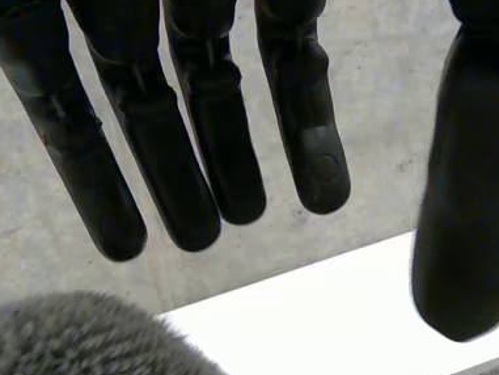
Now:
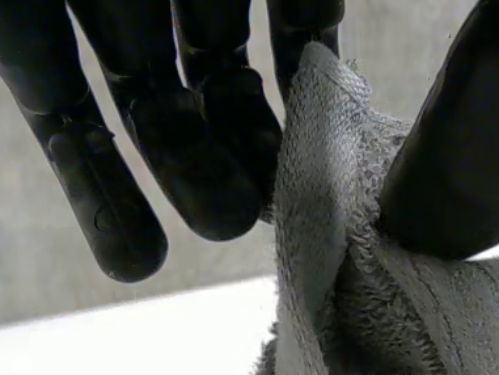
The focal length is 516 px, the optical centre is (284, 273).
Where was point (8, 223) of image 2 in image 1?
out of view
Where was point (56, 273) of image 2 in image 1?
out of view
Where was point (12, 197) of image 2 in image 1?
out of view
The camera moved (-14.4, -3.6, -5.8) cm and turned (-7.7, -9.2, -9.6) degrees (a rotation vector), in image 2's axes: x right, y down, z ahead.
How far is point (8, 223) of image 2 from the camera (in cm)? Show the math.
In image 1: out of view, so can't triangulate
Estimated depth ≈ 58.4 cm
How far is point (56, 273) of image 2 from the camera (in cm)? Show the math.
In image 1: out of view, so can't triangulate
Estimated depth ≈ 61.7 cm
